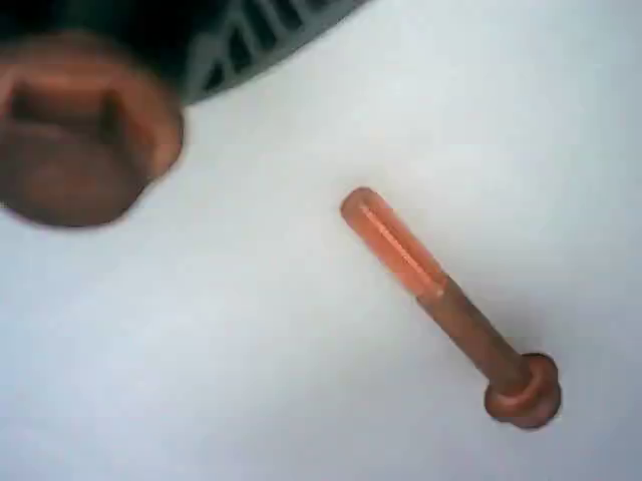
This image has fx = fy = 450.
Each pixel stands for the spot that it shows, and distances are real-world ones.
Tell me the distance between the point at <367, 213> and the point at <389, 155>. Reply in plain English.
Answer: They're about 1.8 cm apart.
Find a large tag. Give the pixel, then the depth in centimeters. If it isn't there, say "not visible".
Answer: not visible
